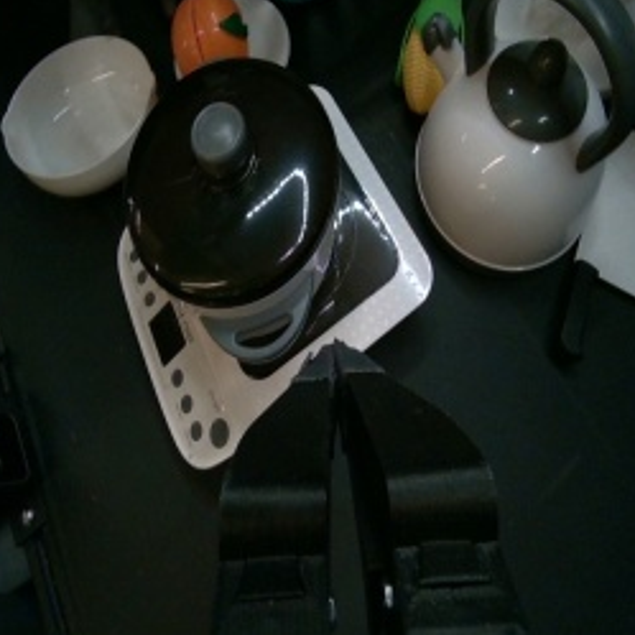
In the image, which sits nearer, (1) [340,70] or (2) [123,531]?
(2) [123,531]

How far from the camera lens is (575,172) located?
243mm

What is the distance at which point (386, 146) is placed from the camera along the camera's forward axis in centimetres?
32.6

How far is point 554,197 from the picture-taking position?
0.817ft

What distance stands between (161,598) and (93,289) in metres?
0.182

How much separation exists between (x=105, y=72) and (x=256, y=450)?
0.374 metres

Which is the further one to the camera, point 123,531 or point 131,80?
point 131,80

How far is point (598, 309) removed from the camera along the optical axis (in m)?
0.271

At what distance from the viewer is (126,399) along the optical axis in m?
0.283

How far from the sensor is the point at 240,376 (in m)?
0.248

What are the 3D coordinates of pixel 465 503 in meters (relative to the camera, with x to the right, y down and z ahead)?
(0.026, 0.025, 0.071)

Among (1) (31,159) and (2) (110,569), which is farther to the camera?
(1) (31,159)

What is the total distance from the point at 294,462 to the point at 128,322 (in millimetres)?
264

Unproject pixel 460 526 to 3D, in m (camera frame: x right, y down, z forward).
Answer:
(0.025, 0.028, 0.071)

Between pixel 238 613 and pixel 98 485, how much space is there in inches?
9.74

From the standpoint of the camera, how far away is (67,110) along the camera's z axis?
0.350 metres

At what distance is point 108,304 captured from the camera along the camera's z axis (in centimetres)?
30.8
